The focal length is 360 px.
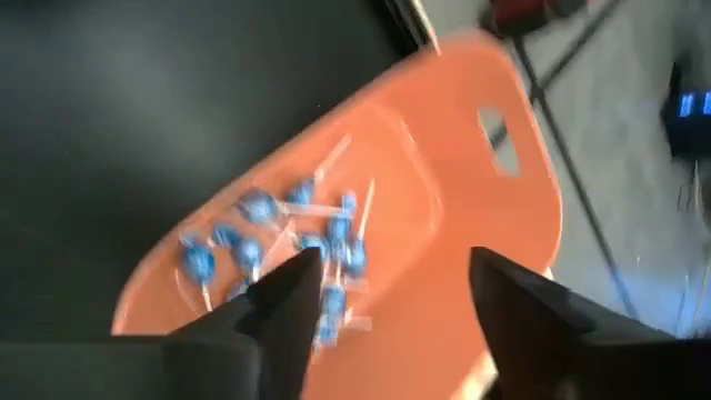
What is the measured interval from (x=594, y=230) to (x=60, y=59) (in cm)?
246.4

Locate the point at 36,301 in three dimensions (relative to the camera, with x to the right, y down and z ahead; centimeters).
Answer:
(-19.0, 5.8, 20.8)

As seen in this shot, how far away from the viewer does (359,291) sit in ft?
1.038

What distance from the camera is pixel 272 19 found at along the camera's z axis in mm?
270

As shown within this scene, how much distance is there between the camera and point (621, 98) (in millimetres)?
2191

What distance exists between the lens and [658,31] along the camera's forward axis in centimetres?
237.2

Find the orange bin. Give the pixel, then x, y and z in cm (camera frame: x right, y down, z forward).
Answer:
(478, 232), at (10.6, 2.8, 32.3)

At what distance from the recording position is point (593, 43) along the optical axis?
1.985m

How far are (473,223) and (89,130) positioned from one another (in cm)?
29.8

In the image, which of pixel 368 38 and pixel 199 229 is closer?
pixel 199 229

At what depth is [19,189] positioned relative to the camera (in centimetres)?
20.1

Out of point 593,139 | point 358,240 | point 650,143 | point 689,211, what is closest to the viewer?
point 358,240

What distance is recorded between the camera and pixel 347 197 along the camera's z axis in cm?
30.6

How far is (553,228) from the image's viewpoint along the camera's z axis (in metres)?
0.284

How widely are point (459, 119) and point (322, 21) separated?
136mm

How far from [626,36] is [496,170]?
258.4cm

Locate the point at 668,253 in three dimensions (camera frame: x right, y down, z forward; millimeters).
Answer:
(2335, 398, 2700)

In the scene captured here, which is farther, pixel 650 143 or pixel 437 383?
pixel 650 143
